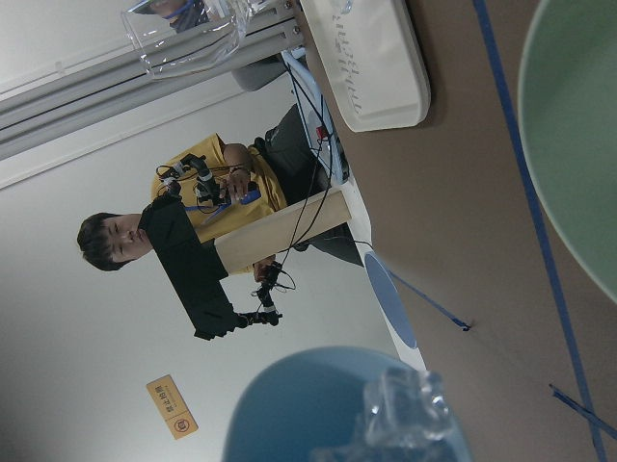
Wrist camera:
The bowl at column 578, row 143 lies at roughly 17.6 centimeters from the camera.
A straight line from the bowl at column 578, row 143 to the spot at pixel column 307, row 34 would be 47.3 centimeters long.
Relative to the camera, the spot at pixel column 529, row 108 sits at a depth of 17.2 centimeters.
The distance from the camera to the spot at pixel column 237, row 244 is 126.7 centimeters.
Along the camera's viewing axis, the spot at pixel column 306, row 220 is 128.6 centimeters out.
